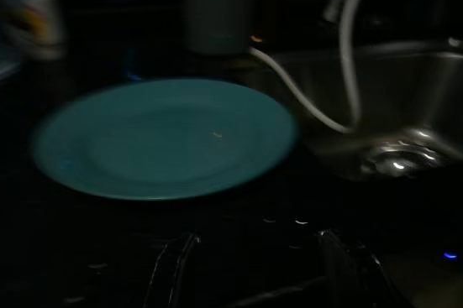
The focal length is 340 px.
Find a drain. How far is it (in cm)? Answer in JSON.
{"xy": [398, 159], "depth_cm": 62.7}
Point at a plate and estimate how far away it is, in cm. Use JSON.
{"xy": [166, 138], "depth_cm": 31.9}
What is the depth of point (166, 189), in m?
0.25
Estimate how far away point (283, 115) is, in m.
0.33
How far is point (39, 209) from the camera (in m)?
0.24
